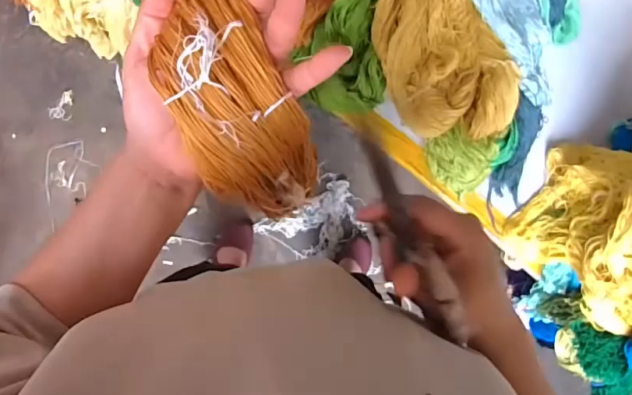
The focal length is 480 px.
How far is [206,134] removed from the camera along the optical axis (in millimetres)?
266

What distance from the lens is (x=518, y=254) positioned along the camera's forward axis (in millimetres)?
770

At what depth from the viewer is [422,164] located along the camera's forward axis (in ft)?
2.452

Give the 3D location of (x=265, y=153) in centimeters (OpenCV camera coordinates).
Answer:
(-3.0, -2.6, 28.8)

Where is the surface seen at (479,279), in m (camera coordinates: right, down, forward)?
(0.116, 0.058, 0.321)

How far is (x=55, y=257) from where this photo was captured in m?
0.301

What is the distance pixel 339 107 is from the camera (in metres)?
0.721

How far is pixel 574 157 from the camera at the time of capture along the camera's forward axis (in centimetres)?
78.5

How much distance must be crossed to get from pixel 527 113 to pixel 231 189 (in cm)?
56.6

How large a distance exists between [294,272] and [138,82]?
6.18 inches

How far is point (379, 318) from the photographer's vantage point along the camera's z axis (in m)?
0.287

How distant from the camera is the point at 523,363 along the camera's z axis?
1.086 ft

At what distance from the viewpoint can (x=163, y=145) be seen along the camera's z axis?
291mm

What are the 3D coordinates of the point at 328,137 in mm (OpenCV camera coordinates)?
(37, -171, 1373)

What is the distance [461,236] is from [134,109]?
0.230 metres

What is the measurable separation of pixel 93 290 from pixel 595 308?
2.434 ft

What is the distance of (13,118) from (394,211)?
4.631 ft

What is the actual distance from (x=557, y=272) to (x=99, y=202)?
74.7 cm
